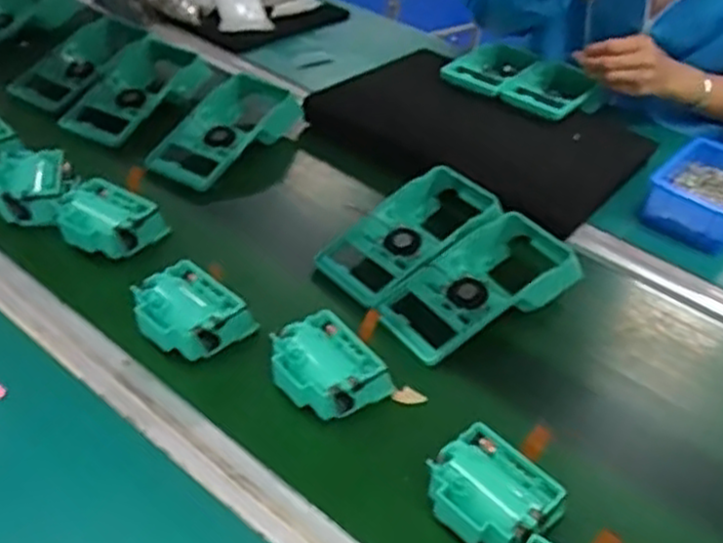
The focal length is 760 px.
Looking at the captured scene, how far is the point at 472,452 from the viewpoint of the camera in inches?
19.87

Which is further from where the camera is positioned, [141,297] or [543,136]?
[543,136]

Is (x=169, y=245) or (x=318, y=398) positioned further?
(x=169, y=245)

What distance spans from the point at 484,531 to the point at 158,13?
1017mm

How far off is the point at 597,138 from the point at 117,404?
0.658 m

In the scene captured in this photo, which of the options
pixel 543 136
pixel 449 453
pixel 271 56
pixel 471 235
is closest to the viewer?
pixel 449 453

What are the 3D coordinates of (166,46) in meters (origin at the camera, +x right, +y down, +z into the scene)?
(-0.258, -0.297, 0.999)

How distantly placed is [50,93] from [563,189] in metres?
0.668

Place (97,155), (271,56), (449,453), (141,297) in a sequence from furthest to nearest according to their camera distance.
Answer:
1. (271,56)
2. (97,155)
3. (141,297)
4. (449,453)

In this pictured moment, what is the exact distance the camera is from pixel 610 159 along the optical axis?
931mm

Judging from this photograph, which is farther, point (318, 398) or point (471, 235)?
point (471, 235)

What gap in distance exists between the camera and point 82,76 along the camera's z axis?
97.6 centimetres

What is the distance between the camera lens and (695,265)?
80.9cm

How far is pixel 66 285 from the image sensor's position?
671 mm

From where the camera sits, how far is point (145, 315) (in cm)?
58.3

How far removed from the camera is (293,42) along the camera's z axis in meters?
1.151

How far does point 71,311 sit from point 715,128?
87.5cm

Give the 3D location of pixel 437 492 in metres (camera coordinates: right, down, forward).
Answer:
(0.049, 0.142, 0.485)

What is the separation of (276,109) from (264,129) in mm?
30

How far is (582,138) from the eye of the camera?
3.020 ft

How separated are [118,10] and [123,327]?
826mm

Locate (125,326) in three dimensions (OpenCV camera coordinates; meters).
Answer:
(-0.190, 0.044, 0.609)

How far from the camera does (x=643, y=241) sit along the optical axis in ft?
2.720
